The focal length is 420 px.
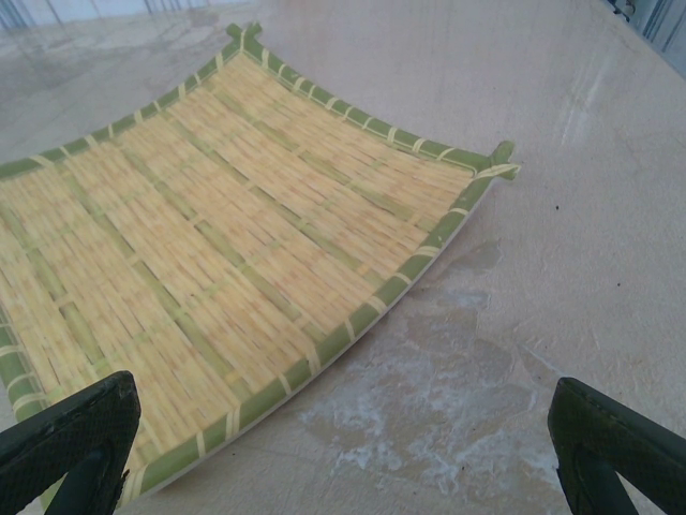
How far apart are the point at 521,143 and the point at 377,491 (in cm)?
19.4

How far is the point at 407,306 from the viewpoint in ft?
0.58

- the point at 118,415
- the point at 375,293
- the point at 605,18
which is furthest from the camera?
the point at 605,18

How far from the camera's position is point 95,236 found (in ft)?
0.69

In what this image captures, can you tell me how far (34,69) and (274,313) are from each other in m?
0.33

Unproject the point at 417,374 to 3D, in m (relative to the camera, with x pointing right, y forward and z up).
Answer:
(0.029, 0.160, -0.046)

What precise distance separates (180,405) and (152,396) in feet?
0.04

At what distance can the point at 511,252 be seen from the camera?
0.19 metres

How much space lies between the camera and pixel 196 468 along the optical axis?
146mm

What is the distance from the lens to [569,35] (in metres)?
0.30

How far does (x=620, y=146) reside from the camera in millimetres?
229

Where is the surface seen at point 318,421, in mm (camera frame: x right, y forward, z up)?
(-8, 153, -60)

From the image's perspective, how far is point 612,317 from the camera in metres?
0.17

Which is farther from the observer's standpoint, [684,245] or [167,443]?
[684,245]

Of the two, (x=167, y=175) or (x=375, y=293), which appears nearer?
(x=375, y=293)

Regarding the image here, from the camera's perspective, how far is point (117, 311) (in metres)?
0.18

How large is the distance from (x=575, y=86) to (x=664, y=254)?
13.5 cm

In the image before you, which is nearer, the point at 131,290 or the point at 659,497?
the point at 659,497

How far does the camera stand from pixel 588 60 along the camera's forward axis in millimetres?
283

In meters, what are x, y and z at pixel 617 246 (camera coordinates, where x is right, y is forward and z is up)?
(0.125, 0.189, 0.004)

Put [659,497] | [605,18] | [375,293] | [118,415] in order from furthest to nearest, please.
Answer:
[605,18] > [375,293] > [118,415] > [659,497]

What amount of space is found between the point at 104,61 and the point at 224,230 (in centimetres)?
23.5

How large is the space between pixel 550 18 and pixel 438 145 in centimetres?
20.3
